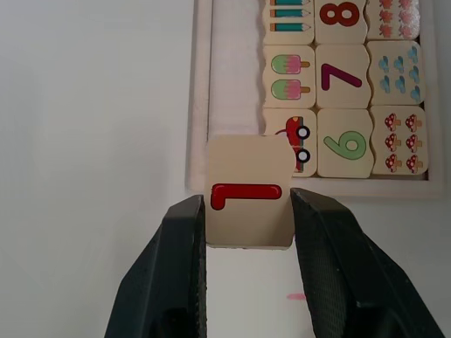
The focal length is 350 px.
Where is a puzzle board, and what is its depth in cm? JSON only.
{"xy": [357, 53], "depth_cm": 18.2}
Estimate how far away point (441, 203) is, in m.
0.173
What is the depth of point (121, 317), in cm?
6.0
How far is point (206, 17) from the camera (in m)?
0.193
